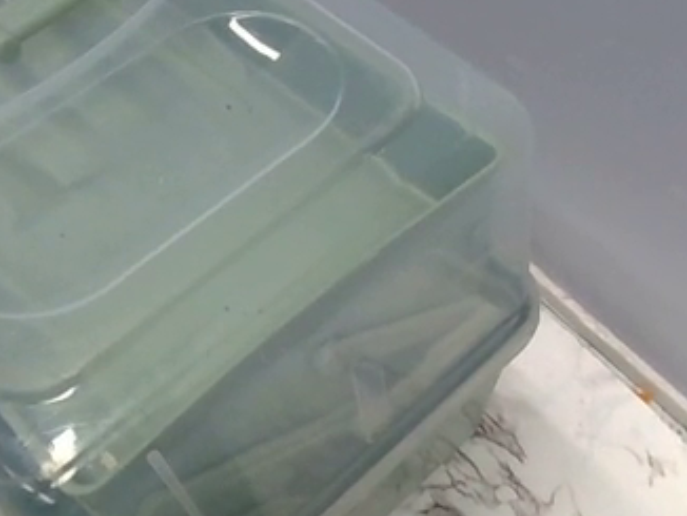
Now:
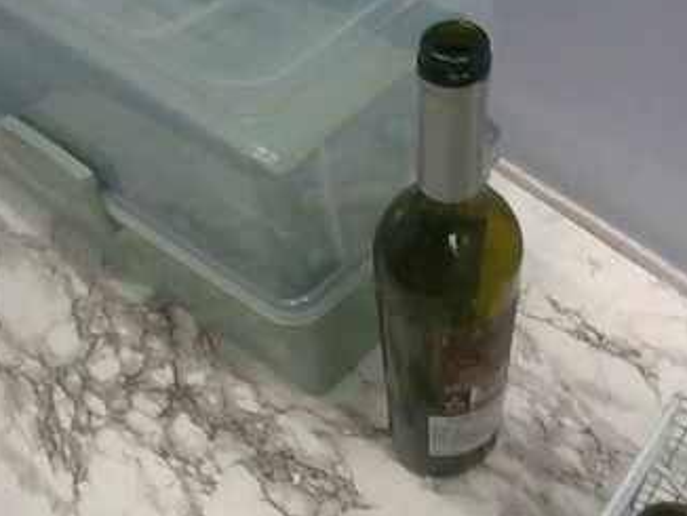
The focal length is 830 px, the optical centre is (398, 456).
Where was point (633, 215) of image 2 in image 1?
out of view
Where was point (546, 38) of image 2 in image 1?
[622, 131]
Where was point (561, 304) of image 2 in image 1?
out of view
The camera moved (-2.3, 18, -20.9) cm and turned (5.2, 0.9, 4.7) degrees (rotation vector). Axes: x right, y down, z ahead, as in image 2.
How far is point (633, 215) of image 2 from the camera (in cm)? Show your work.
Match in image 1: out of view, so can't triangulate
Depth ≈ 63.5 cm
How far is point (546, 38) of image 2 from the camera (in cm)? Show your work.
Match in image 1: (622, 131)
Lens distortion: small
Corrected for the turn = (622, 131) rotated by (-5.2, -0.9, -4.7) degrees = (578, 200)
Parallax in y = 200 − 38 = 162 px
Pixels from centre = 200 − 456 = -256 px
Depth = (focal length × move down − pixels from centre × move ahead) ÷ parallax = (830 × 18 − (-256) × (-20.9)) ÷ 162 = (14940 − 5350.4) ÷ 162 = 9589.6 ÷ 162 = 59.2 cm
